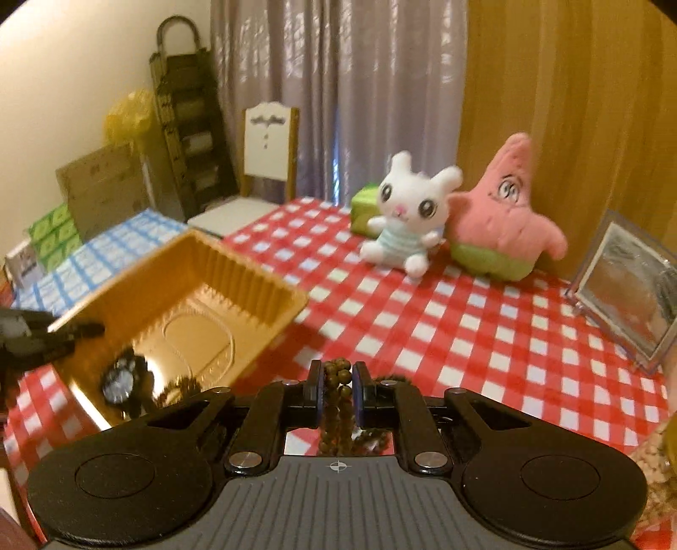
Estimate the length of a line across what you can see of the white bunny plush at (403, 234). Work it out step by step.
True size ~ 16.1 cm
Edge pixels: (392, 268), (423, 173)
Size in pixels = sqrt((423 - 392)**2 + (268 - 173)**2) = 100 px
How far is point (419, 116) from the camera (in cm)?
127.8
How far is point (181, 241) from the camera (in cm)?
40.3
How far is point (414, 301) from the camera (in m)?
0.463
